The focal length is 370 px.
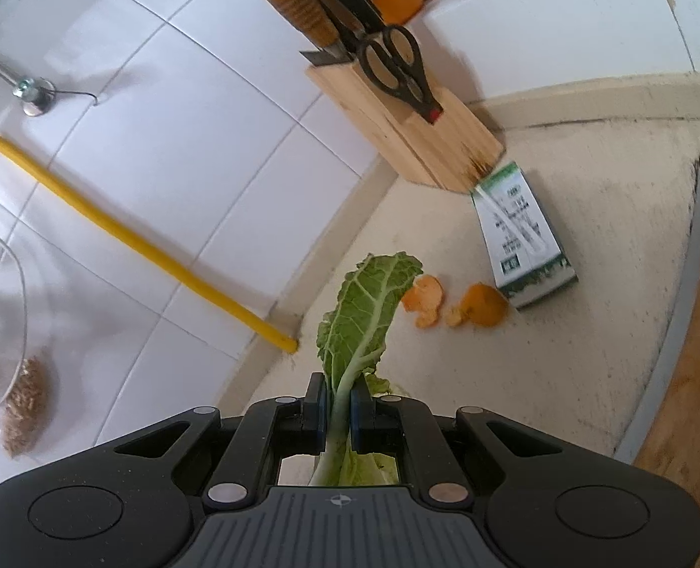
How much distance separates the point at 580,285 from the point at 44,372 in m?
0.624

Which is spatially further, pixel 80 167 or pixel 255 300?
pixel 255 300

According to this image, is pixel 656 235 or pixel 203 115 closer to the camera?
pixel 656 235

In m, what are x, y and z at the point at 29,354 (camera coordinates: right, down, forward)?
(-0.436, 0.092, 0.362)

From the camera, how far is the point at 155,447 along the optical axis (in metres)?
0.070

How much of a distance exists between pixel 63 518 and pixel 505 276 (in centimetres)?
26.4

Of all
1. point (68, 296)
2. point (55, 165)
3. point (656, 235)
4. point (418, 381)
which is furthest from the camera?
point (68, 296)

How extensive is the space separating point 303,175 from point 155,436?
48.2cm

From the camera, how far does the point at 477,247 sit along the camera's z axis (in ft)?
1.145

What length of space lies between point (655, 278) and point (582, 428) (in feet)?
0.370

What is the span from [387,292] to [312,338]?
34.8 cm

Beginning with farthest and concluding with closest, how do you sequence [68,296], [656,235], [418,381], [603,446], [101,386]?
[101,386], [68,296], [418,381], [656,235], [603,446]

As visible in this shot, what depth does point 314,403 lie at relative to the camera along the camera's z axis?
0.098m

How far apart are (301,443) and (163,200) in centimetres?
43.8

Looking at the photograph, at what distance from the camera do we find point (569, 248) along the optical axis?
26.3 cm

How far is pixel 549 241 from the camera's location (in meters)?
0.231

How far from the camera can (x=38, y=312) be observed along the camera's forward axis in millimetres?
369

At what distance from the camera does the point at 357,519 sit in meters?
0.051

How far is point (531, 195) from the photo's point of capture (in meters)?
0.269

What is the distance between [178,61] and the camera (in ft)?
1.300

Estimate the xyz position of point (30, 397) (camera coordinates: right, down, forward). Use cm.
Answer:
(-42.7, 14.8, 34.5)

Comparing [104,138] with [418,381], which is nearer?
[418,381]

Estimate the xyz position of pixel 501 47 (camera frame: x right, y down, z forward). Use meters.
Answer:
(0.164, -0.255, 0.319)
